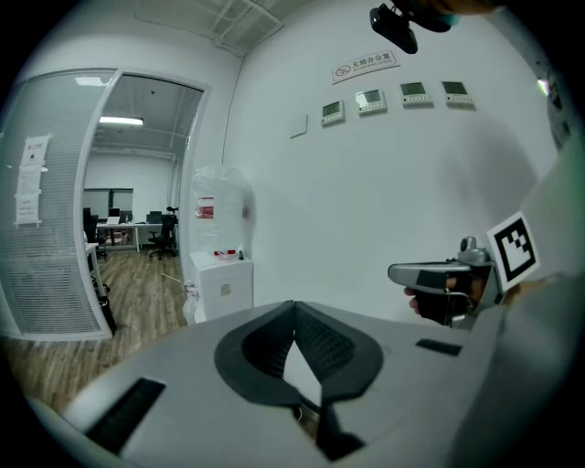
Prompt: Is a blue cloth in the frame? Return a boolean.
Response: false

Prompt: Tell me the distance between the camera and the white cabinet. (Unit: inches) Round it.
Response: 24 in

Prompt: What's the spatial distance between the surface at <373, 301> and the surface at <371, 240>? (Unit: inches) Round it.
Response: 7 in

